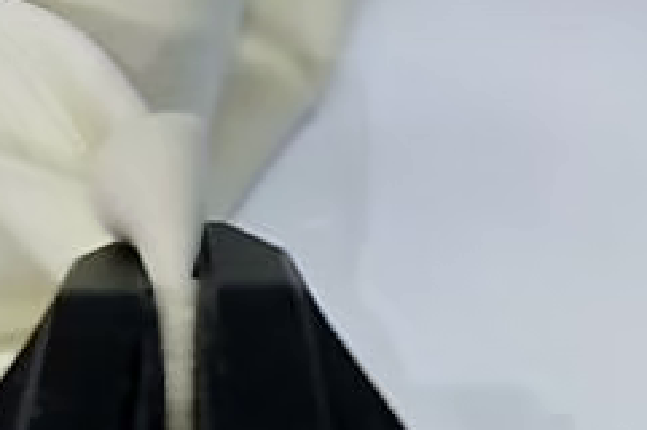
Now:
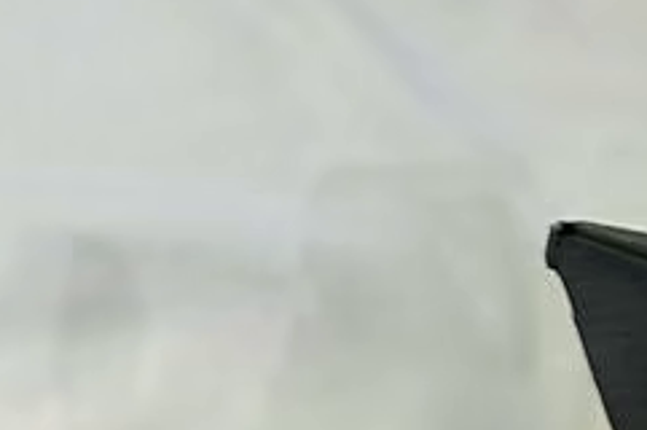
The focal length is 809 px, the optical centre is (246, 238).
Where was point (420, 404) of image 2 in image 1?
hidden
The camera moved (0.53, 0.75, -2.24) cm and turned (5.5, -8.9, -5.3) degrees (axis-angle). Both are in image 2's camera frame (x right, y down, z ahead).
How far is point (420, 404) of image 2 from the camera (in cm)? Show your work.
In image 1: hidden, so can't triangulate
Depth ≈ 19.0 cm
